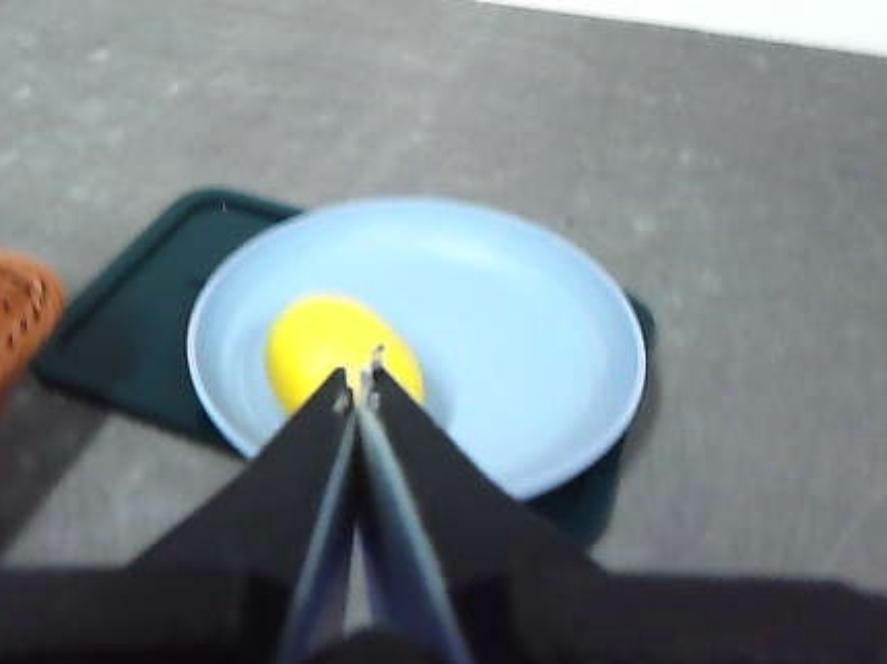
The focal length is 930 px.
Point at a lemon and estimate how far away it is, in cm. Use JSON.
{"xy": [326, 333], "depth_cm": 37.0}
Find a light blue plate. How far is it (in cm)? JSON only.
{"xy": [518, 326], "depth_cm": 44.3}
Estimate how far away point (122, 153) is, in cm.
59.2
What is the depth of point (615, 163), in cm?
57.9
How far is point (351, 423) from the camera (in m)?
0.112
